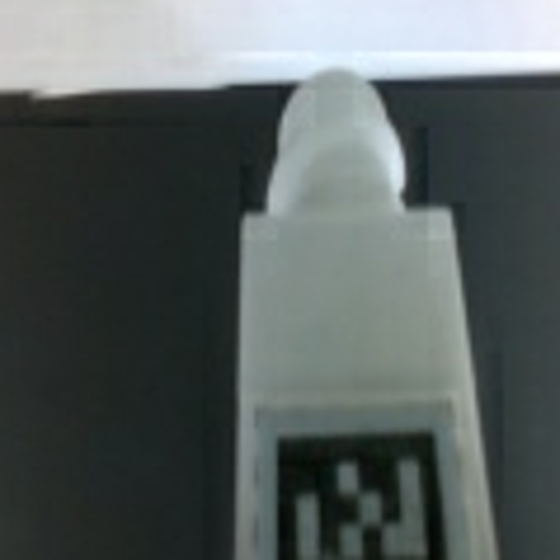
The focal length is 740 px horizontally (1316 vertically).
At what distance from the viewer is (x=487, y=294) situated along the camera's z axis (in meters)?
0.274

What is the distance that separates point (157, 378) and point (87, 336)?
28 mm

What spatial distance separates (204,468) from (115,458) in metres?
0.036

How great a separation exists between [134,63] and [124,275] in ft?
0.244

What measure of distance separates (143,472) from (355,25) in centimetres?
16.0

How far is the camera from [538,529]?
32.5cm

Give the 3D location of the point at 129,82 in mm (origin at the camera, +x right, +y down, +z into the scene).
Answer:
(-42, -31, 209)

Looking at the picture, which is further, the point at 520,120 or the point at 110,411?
the point at 110,411

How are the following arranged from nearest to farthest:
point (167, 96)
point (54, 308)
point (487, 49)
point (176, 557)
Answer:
point (487, 49) < point (167, 96) < point (54, 308) < point (176, 557)

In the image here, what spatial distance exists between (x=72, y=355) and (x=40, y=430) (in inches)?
1.13

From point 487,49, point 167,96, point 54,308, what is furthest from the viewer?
point 54,308

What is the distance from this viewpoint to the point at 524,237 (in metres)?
0.263

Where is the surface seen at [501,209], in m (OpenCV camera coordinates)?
(0.078, -0.014, 0.259)

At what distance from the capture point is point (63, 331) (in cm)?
28.1

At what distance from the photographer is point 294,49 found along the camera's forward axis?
20.2 cm

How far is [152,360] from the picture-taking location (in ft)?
0.943

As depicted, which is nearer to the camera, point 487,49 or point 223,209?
point 487,49

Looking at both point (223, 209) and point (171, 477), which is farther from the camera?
point (171, 477)

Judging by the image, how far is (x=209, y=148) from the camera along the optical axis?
24.9 cm

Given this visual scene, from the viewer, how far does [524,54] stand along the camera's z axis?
0.665ft

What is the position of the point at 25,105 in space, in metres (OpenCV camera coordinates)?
(-0.080, -0.031, 0.239)

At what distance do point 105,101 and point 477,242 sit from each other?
131mm

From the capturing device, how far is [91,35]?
20.3cm
